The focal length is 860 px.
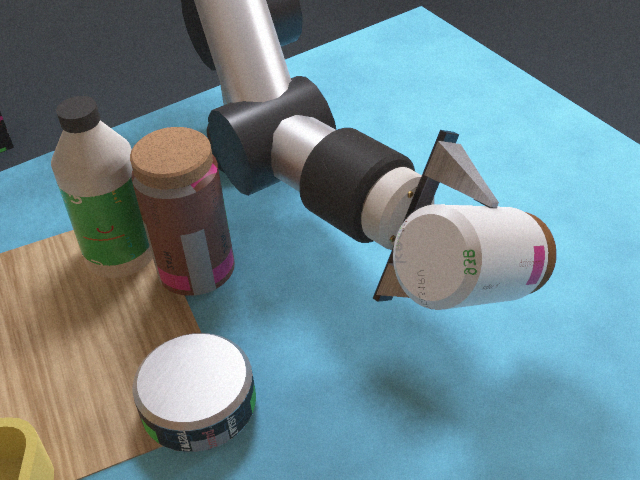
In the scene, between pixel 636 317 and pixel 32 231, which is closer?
pixel 636 317

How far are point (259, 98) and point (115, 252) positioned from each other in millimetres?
177

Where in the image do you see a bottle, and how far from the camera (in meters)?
[99, 191], 0.663 meters

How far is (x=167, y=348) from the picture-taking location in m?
0.624

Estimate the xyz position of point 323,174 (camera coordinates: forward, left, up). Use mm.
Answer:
(613, -2, 47)

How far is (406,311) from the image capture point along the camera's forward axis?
0.686 meters

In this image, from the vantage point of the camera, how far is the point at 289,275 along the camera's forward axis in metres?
0.721

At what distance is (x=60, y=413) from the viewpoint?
63.1 centimetres

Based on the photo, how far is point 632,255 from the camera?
0.716 m

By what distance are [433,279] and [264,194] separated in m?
0.305

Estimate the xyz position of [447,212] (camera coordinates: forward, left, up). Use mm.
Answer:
(523, -78, 17)

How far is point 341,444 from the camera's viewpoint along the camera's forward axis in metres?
0.601

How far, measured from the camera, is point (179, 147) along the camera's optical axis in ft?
2.094

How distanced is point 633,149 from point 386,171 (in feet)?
1.085

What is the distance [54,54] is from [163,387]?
6.302ft

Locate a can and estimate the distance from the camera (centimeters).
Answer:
(195, 392), 59.5 centimeters

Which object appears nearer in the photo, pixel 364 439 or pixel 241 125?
pixel 364 439

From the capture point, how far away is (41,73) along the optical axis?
2.252m

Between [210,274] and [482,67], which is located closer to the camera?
[210,274]
